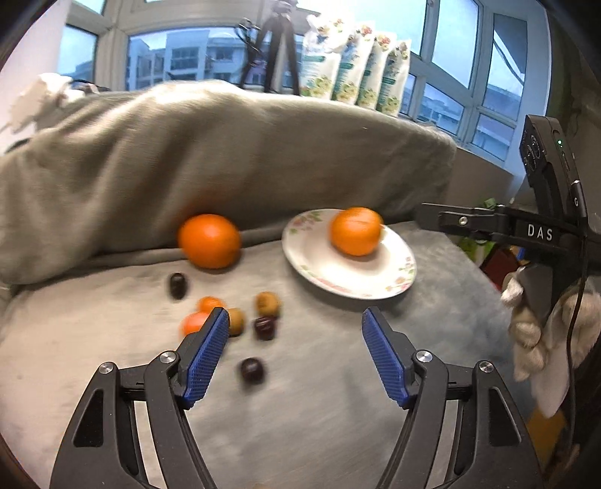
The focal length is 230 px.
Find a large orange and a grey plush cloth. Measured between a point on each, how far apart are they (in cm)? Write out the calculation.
Large orange: at (209, 242), depth ≈ 24.1 cm
Grey plush cloth: at (117, 170), depth ≈ 17.2 cm
Gap in the image plane ≈ 11.2 cm
Depth gap = 24.1 − 17.2 = 6.9 cm
Total distance = √(gap in the image plane² + depth gap²) = √(11.2² + 6.9²) = 13.2 cm
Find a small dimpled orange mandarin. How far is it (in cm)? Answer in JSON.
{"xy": [207, 302], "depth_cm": 21.2}
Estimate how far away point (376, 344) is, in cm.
9.3
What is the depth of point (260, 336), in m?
0.21
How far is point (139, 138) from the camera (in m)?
0.17
